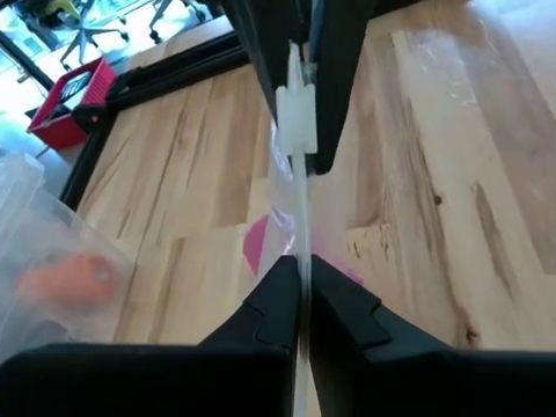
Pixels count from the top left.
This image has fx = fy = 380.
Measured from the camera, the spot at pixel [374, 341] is 6.1cm away.
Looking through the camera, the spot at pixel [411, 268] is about 27.8cm away.
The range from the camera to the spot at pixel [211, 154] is 44.9cm.
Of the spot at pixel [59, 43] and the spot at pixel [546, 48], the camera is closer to the spot at pixel [546, 48].
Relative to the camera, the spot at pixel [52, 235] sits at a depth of 32.4cm.
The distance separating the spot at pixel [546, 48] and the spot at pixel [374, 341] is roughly 39.5cm.
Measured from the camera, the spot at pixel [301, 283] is 9.0cm away.
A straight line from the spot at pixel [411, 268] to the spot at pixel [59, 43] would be 362.0cm long.
